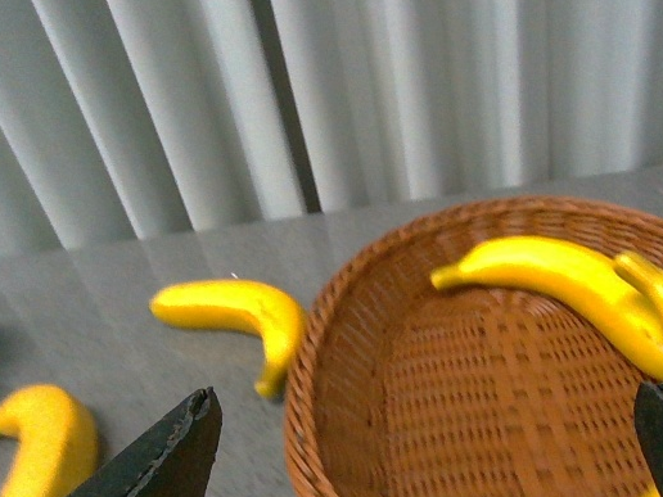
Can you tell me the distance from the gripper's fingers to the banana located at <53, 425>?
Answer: 30.3 cm.
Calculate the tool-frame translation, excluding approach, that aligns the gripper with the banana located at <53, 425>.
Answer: Left: 20.5 cm, down: 16.4 cm.
